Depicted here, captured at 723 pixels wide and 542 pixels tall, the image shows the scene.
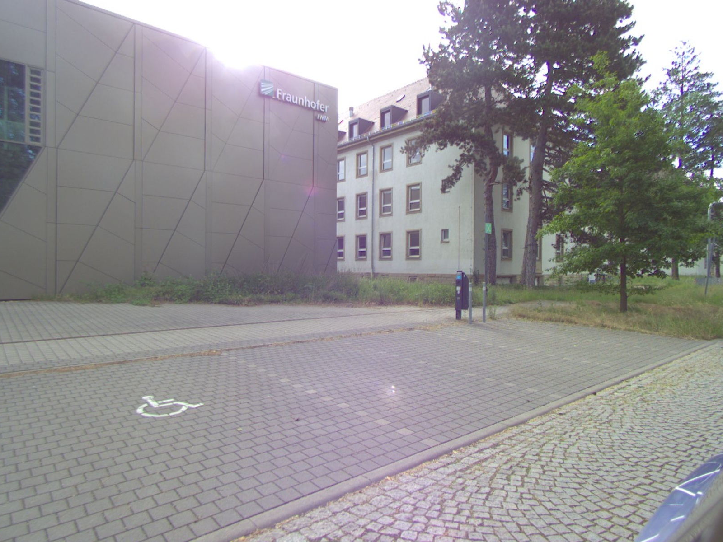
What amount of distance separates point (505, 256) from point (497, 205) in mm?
3565

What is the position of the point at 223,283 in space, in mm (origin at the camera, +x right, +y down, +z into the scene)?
(-4908, 426, 15636)

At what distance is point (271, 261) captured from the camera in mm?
19922

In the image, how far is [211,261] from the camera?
709 inches

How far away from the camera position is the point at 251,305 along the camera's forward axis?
46.7ft

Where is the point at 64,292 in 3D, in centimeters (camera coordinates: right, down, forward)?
(-977, 70, 1413)

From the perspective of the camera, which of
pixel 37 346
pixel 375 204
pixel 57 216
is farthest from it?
pixel 375 204

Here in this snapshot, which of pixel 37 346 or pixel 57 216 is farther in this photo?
pixel 57 216

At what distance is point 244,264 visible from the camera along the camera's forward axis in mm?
18992

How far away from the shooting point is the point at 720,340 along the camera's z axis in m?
10.9

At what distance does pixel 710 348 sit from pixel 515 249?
81.5ft

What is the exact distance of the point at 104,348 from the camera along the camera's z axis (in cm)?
734

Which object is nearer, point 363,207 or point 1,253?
point 1,253

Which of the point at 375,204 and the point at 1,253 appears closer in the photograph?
the point at 1,253

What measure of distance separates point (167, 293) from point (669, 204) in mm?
15946

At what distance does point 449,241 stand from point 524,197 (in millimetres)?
7524

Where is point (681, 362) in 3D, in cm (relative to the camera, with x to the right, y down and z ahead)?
(550, 151, 819)

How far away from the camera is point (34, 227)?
13.9 m

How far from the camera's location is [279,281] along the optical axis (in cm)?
1636

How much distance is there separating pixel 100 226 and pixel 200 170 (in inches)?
173

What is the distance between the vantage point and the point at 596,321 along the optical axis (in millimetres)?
12977

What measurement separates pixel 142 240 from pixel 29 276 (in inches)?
147

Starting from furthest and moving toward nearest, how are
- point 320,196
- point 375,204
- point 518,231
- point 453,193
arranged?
point 375,204 → point 518,231 → point 453,193 → point 320,196
